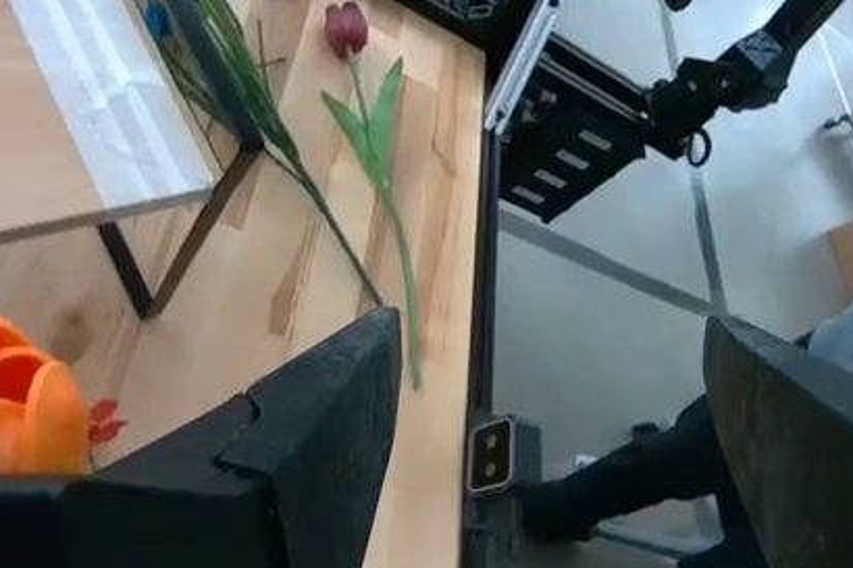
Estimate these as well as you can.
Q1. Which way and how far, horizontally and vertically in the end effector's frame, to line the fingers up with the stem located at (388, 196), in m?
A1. Shift 0.101 meters left and 0.101 meters down.

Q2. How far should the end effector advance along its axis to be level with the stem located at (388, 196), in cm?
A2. The stem located at (388, 196) is 41.1 centimeters ahead.

